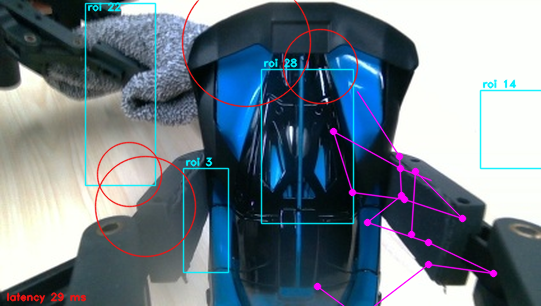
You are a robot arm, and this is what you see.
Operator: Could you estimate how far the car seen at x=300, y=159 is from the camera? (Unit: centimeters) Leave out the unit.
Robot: 8.1
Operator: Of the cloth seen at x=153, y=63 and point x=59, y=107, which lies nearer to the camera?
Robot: cloth seen at x=153, y=63
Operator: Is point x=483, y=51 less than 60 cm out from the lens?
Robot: Yes
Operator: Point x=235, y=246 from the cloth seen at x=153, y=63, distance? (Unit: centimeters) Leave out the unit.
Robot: 12.9
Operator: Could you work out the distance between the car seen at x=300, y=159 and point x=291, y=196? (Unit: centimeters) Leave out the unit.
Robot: 1.2
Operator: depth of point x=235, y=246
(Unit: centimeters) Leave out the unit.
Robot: 8.6
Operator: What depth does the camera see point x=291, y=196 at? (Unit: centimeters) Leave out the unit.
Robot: 8.2
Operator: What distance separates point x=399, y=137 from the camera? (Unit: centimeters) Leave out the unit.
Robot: 21.2
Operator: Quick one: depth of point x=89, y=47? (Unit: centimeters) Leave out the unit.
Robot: 16.7
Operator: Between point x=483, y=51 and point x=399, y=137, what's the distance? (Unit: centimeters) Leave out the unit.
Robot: 14.7
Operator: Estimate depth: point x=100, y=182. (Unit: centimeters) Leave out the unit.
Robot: 21.1
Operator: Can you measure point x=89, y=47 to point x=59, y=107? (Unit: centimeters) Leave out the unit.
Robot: 14.5
